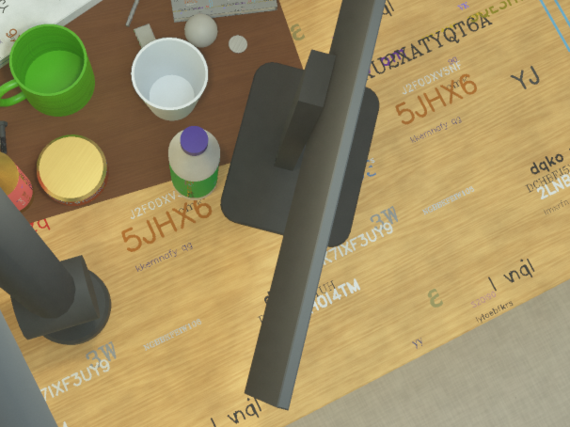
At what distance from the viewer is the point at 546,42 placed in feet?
3.852

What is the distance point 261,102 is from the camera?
1.106 meters

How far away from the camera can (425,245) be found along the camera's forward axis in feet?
3.625

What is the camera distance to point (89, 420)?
40.30 inches

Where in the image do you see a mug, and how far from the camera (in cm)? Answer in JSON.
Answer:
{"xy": [49, 71], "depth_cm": 109.1}

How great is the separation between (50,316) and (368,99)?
49.9 cm

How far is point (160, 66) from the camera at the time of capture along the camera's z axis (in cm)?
107.8

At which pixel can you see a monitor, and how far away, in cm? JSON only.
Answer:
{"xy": [324, 161], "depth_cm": 67.4}

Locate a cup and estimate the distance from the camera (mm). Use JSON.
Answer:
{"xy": [169, 77], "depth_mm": 1106}

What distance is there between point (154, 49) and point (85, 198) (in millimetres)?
201

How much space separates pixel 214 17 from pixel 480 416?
119.0 centimetres

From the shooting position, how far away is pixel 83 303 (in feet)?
2.906

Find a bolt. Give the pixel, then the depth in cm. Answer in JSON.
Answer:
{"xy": [2, 135], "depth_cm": 106.4}

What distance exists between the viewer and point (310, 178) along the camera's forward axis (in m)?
0.767

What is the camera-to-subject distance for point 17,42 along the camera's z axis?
1.012 metres

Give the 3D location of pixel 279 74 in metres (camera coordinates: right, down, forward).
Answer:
(-0.007, -0.181, 1.115)

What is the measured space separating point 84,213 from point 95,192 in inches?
1.65

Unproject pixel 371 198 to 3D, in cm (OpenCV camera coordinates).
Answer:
(11.1, -1.9, 110.9)
